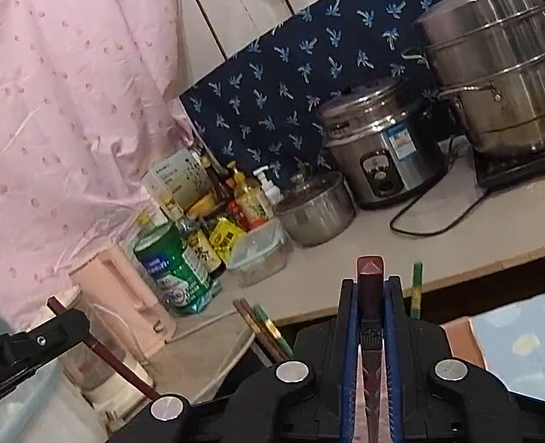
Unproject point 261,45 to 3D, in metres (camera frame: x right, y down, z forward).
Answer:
(-0.052, -0.508, 1.112)

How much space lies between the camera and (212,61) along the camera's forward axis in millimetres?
1318

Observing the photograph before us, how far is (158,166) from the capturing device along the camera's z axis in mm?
1227

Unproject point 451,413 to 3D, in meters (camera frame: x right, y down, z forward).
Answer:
(0.031, 0.036, 0.063)

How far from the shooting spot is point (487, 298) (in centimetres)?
59.2

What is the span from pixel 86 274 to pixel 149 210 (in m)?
0.44

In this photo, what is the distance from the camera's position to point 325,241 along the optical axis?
36.75 inches

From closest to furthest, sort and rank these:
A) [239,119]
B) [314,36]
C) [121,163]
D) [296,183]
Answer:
[296,183]
[314,36]
[121,163]
[239,119]

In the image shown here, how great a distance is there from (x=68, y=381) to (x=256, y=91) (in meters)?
0.96

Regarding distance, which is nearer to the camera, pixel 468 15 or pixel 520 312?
pixel 520 312

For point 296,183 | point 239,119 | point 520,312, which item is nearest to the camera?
point 520,312

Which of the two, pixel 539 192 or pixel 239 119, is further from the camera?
pixel 239 119

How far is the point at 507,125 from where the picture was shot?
615 mm

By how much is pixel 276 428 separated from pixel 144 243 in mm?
939

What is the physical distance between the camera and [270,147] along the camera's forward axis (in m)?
1.31

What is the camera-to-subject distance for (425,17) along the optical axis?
0.63m

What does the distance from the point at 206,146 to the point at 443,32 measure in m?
0.94

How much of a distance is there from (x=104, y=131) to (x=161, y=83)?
258 millimetres

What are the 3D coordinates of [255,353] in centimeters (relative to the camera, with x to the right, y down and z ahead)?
(-4.3, 26.4, 78.9)

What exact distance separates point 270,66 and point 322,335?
1149 mm

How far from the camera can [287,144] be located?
4.197 feet

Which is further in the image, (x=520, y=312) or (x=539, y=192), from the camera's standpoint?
(x=539, y=192)

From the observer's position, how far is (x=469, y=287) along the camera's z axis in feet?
1.90
